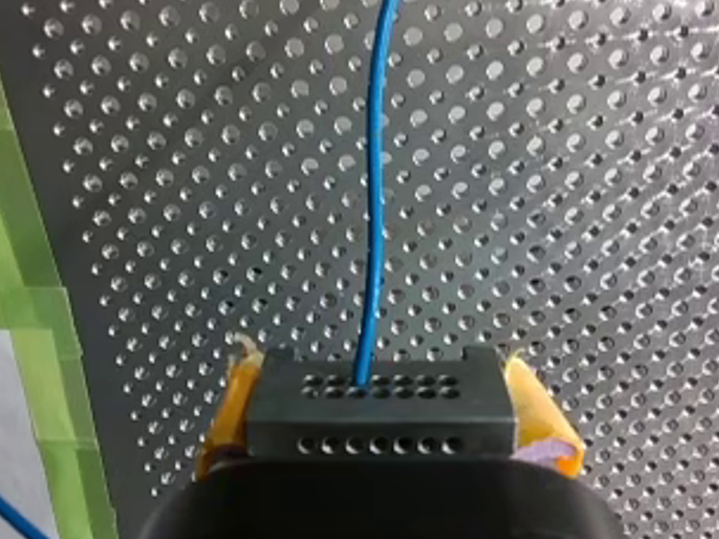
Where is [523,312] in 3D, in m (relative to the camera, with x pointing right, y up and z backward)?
(0.095, -0.025, -0.413)

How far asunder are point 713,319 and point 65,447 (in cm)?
40.8

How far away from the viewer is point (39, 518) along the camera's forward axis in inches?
19.46

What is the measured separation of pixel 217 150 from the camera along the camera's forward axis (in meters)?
0.39

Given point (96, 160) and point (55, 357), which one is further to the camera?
point (55, 357)

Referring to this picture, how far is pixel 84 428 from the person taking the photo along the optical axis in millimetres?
460

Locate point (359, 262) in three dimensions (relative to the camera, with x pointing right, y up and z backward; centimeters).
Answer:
(0.0, 0.4, -41.0)

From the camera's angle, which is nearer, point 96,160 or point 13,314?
point 96,160

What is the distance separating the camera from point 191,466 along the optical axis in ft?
1.53

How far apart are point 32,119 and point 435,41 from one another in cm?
21.6

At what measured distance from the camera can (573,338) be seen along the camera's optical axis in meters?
0.42

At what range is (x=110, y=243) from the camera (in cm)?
41.0

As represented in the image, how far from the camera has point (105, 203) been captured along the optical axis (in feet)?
1.31

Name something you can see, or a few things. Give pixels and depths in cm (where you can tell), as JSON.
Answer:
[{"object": "perforated table", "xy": [672, 245], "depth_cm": 39.3}, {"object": "black connector", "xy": [380, 423]}, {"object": "blue cable", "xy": [373, 195]}]

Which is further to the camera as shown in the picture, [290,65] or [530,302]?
[530,302]

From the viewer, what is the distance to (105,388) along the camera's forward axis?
44.7 cm

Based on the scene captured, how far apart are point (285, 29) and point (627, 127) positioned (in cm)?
18.1

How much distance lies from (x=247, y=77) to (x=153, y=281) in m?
0.13
